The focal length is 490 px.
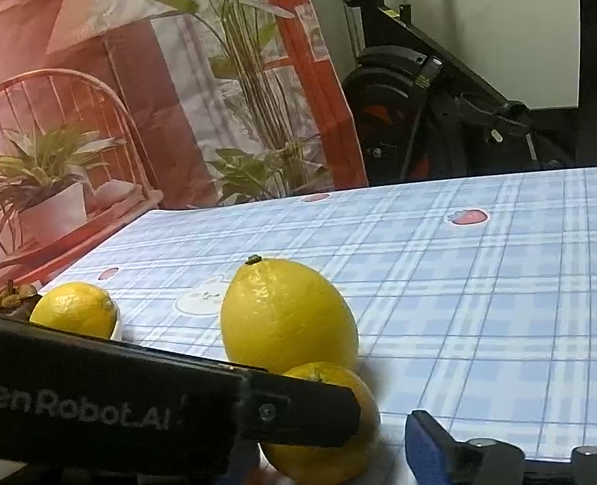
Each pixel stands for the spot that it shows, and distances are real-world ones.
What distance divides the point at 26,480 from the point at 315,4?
155.5 cm

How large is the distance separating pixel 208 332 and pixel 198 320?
0.023 m

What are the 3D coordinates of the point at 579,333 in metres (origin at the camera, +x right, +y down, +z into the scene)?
(0.122, 0.037, 0.186)

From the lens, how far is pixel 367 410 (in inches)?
5.90

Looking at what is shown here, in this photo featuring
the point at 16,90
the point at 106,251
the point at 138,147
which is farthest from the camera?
the point at 138,147

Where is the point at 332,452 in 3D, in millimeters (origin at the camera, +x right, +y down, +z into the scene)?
(10, 66, 144)

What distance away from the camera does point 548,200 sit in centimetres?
31.2

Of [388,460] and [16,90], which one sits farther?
[16,90]

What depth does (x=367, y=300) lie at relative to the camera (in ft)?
0.900

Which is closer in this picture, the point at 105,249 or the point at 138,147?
the point at 105,249

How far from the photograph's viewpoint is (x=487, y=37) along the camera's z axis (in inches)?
46.82

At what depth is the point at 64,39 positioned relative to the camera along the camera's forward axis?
2.742 feet

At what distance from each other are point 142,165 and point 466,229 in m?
0.807

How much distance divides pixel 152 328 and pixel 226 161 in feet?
2.542

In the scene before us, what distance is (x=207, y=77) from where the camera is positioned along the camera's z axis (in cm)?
101.3

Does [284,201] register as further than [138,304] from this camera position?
Yes

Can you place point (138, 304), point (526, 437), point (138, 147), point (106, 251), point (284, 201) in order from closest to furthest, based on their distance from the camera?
point (526, 437) < point (138, 304) < point (284, 201) < point (106, 251) < point (138, 147)

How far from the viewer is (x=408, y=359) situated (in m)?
0.215

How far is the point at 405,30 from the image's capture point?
1064 millimetres

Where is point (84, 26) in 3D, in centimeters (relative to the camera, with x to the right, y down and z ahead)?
(-42.7, -44.1, 85.2)

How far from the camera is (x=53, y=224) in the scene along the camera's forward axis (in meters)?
0.892

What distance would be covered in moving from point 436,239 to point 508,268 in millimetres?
68

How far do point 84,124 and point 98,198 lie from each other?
6.07 inches
